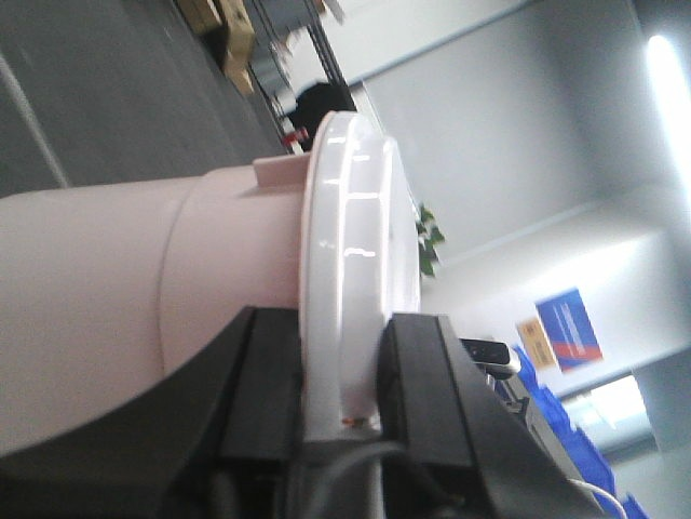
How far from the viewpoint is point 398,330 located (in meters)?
0.11

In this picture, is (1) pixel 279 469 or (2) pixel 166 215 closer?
(1) pixel 279 469

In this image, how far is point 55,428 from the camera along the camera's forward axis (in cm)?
17.8

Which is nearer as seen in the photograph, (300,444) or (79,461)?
(79,461)

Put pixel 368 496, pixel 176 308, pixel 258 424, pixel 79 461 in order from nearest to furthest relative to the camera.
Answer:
pixel 79 461
pixel 258 424
pixel 368 496
pixel 176 308

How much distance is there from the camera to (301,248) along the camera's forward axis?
12.2cm

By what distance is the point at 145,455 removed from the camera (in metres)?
0.07

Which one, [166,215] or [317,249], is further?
[166,215]

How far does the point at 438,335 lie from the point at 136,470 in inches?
2.53

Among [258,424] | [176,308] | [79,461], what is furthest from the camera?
[176,308]

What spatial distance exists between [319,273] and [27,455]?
63 mm

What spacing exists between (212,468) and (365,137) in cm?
9.5

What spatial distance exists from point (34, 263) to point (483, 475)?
164 mm

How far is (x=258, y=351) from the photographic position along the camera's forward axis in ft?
0.33

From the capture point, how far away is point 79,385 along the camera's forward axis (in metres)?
0.17

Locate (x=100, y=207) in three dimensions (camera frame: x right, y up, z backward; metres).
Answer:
(-0.083, 0.010, -0.193)

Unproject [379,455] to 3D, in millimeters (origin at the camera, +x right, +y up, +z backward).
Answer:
(7, -34, -83)

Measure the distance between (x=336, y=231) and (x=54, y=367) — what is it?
0.11m

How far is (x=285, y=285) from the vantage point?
138mm

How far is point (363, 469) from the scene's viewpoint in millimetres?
112

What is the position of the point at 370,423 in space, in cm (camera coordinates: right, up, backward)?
(0.8, -3.9, -11.1)

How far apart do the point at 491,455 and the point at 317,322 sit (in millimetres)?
44

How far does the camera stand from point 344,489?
108 mm
